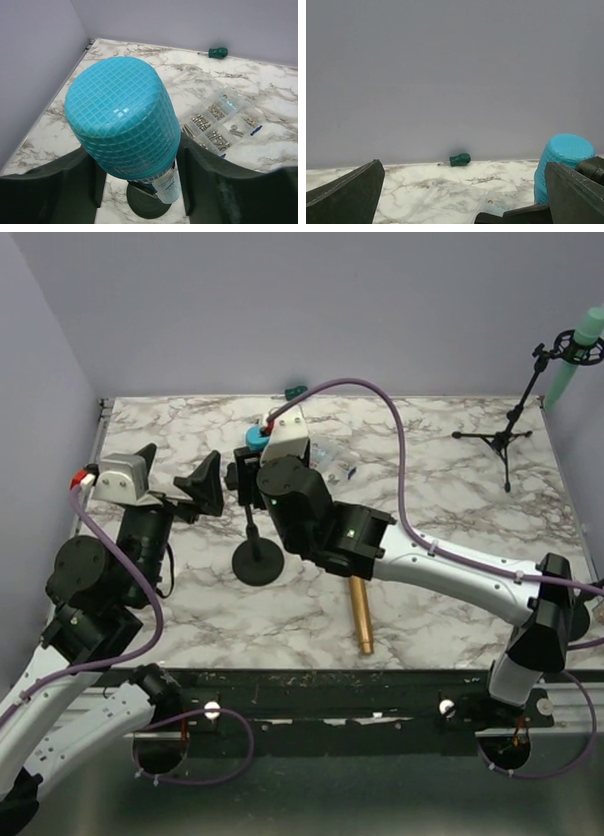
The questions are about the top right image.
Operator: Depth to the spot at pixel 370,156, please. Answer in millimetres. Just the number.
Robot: 779
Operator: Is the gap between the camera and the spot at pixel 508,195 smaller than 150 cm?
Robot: yes
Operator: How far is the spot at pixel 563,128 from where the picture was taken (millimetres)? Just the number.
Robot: 848
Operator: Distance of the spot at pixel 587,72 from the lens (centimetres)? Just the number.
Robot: 76.3
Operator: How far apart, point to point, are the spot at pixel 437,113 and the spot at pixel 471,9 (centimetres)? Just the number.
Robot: 26.9
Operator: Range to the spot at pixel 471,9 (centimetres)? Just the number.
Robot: 63.5
